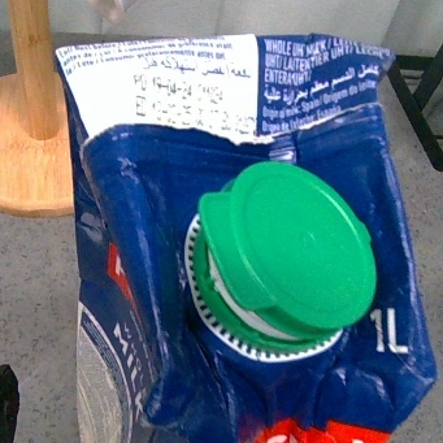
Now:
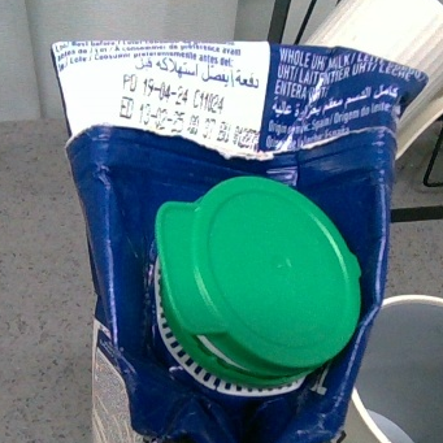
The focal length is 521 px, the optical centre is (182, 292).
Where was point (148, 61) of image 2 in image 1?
moved
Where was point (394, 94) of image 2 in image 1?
moved
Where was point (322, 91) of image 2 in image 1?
moved
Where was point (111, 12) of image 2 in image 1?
out of view
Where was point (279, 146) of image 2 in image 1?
moved
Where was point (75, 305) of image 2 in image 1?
hidden
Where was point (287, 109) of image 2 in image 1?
moved
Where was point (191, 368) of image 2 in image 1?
moved
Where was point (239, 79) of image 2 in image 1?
moved
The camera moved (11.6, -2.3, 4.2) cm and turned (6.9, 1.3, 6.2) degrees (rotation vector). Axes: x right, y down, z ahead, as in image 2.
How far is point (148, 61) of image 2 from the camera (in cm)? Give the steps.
Match in image 1: it moved, so can't triangulate
Depth by eye ≈ 8.3 cm
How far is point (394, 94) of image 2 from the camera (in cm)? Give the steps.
Match in image 1: it moved, so can't triangulate
Depth by eye ≈ 8.6 cm
